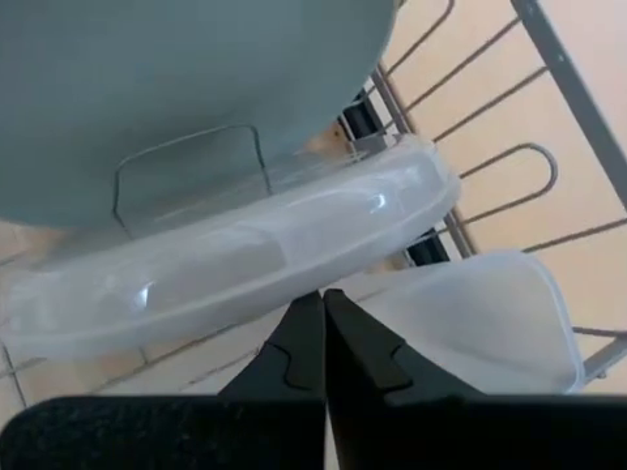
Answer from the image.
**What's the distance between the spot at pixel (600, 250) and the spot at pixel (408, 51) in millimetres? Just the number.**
235

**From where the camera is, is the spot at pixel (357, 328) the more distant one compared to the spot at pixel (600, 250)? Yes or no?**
No

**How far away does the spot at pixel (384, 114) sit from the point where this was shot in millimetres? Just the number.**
323

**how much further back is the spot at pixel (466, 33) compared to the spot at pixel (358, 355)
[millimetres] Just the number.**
316

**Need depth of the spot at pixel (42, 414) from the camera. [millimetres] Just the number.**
34

